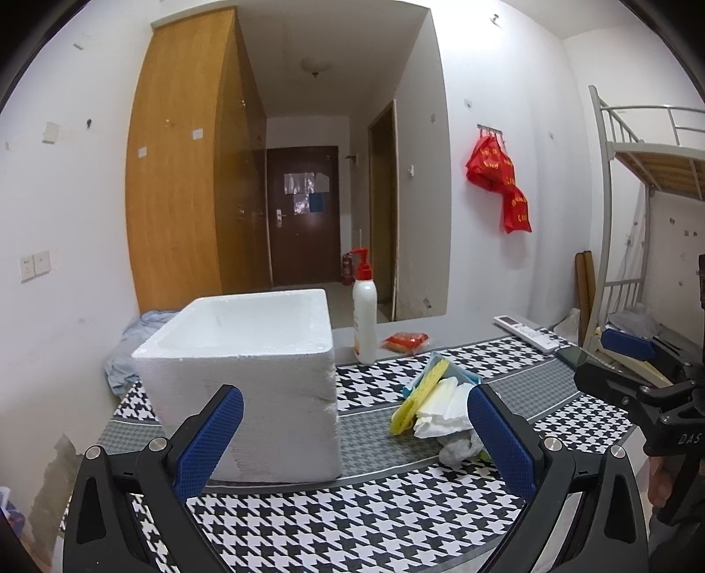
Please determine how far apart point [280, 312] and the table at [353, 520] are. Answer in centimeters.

Approx. 25.5 centimeters.

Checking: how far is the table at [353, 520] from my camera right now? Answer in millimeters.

Approx. 196 millimeters.

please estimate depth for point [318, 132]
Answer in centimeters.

Approx. 331.6 centimeters.

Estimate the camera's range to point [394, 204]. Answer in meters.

Approx. 2.233 meters.

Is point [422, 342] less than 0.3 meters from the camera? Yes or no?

No.

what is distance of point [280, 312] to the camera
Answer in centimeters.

Approx. 33.6 centimeters.

